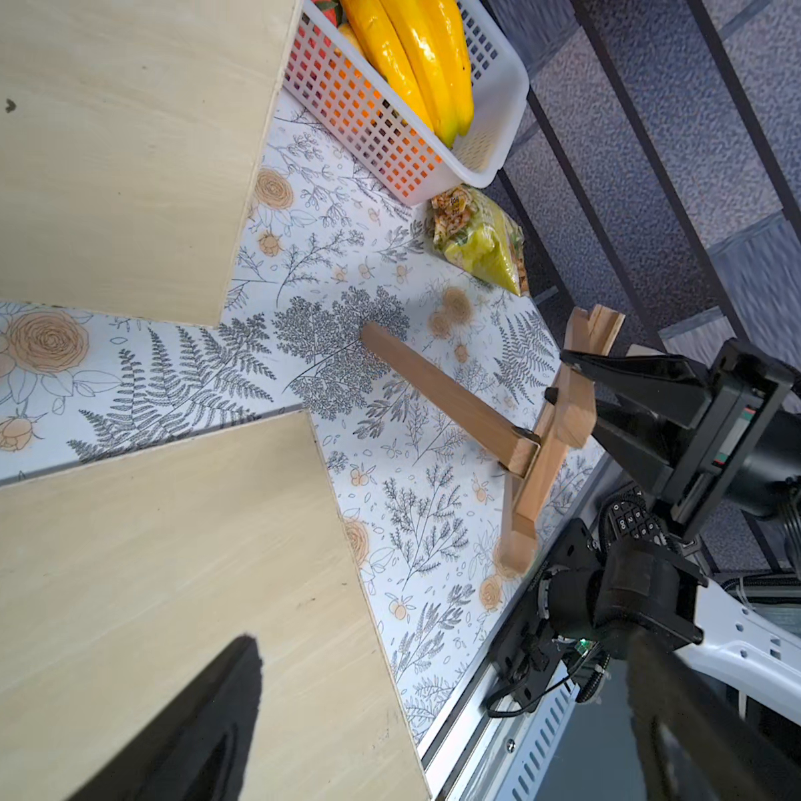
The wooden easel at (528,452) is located 16.9 centimetres from the end effector's fingertips.
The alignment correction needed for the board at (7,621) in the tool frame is 22.6 centimetres left and 11.6 centimetres down.
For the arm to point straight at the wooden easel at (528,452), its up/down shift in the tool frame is 5.3 centimetres down.
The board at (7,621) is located 27.3 centimetres from the end effector's fingertips.
